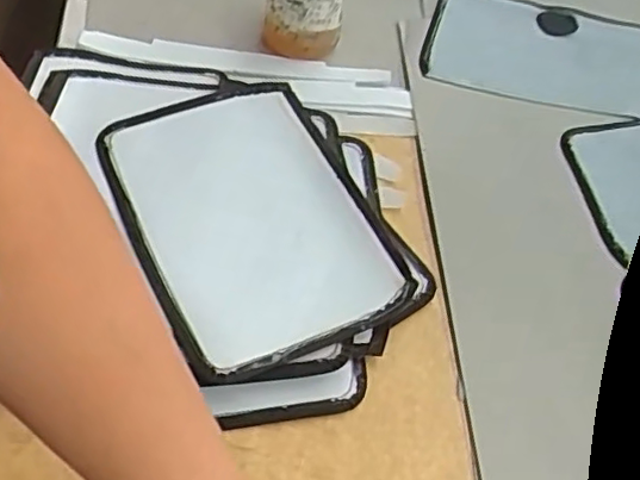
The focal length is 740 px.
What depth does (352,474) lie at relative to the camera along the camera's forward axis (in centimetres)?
42.8

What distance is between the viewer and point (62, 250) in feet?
0.865

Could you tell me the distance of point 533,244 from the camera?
0.517m

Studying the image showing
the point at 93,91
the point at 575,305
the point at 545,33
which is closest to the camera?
the point at 575,305

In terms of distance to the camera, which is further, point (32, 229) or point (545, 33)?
point (545, 33)

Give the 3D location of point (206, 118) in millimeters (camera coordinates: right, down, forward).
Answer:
(-83, -89, 540)

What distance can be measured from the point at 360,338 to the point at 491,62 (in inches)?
11.39

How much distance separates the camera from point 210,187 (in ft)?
1.659

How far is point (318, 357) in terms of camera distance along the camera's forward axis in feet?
1.467

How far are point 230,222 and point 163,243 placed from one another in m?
0.046

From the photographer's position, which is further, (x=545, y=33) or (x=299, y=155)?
(x=545, y=33)

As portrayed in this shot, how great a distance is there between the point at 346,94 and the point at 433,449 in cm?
29.1

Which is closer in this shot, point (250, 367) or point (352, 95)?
point (250, 367)

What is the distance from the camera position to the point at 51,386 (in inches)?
11.03

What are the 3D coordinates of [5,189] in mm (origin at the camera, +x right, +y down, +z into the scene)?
(-105, -17, 248)

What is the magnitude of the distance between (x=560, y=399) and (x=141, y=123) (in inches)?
13.82

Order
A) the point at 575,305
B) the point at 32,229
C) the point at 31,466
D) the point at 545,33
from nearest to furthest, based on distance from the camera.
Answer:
1. the point at 32,229
2. the point at 31,466
3. the point at 575,305
4. the point at 545,33

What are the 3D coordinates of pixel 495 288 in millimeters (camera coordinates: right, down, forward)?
(123, 34, 513)

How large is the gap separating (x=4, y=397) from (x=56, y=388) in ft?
0.068

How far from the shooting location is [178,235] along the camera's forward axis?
483 mm

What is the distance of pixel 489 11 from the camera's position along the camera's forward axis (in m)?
0.658

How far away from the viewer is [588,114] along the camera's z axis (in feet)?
1.889

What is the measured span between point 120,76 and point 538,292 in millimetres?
352
